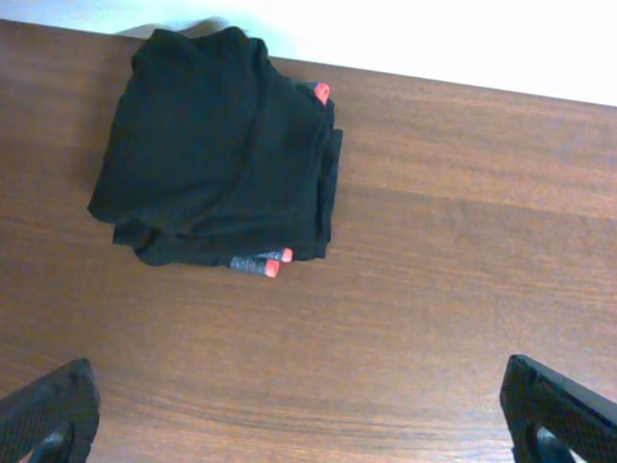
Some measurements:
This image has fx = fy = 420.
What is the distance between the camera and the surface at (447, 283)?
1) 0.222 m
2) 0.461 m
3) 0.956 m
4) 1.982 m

2

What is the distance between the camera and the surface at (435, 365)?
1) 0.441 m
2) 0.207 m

1

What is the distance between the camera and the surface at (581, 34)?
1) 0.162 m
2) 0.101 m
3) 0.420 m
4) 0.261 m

3

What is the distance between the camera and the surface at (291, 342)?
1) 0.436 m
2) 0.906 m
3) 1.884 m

1

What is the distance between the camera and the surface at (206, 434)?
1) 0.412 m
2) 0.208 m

1

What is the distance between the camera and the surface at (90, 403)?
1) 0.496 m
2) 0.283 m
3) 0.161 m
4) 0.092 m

4

